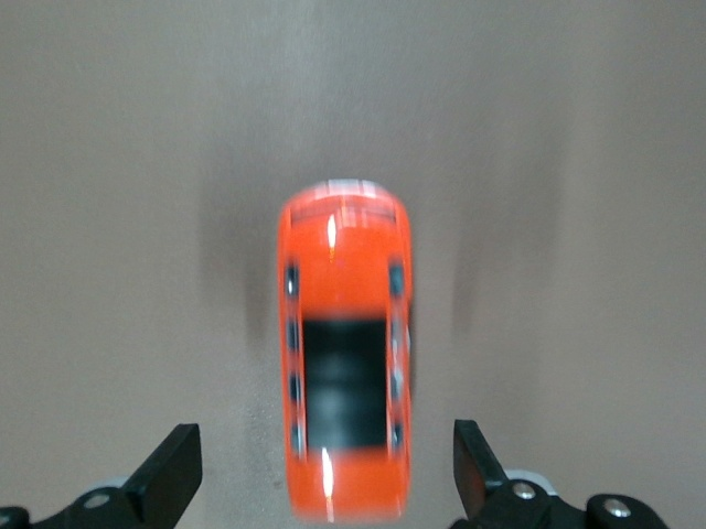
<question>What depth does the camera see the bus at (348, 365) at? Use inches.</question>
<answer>5.9 in</answer>
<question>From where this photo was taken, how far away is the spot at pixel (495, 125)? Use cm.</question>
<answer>18.6 cm</answer>
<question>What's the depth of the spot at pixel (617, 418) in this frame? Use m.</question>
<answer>0.201 m</answer>
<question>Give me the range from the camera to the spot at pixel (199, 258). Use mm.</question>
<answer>189 mm</answer>
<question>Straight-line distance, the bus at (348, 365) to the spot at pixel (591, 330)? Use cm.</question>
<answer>12.1 cm</answer>
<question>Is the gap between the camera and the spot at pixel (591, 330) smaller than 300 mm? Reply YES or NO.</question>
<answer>YES</answer>
